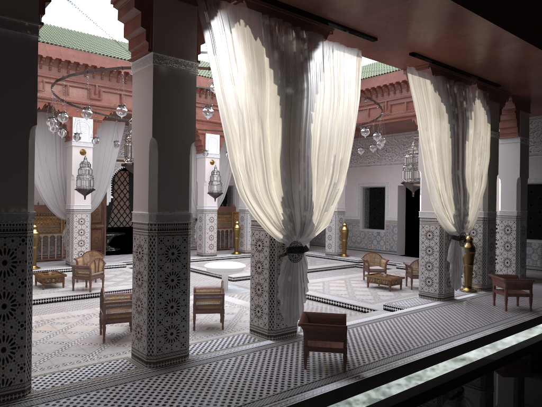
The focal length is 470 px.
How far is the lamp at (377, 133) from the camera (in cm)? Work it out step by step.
Endpoints: (377, 107), (379, 139)
Actual size ≈ 29.5 cm
Apparent size = √((379 - 377)² + (139 - 107)²) = 32 px
Depth = focal length · actual size / apparent size = 470 · 29.5 / 32 = 433.3 cm
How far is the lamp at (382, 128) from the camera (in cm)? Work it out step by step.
Endpoints: (382, 113), (381, 148)
Actual size ≈ 34.8 cm
Apparent size = √((382 - 381)² + (148 - 113)²) = 35 px
Depth = focal length · actual size / apparent size = 470 · 34.8 / 35 = 467.3 cm
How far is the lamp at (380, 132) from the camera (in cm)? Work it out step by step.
Endpoints: (381, 113), (381, 148)
Actual size ≈ 37.1 cm
Apparent size = 148 - 113 = 35 px
Depth = focal length · actual size / apparent size = 470 · 37.1 / 35 = 498.2 cm
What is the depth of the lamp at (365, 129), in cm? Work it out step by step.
Endpoints: (362, 96), (366, 136)
Actual size ≈ 35.9 cm
Apparent size = √((366 - 362)² + (136 - 96)²) = 40 px
Depth = focal length · actual size / apparent size = 470 · 35.9 / 40 = 421.8 cm
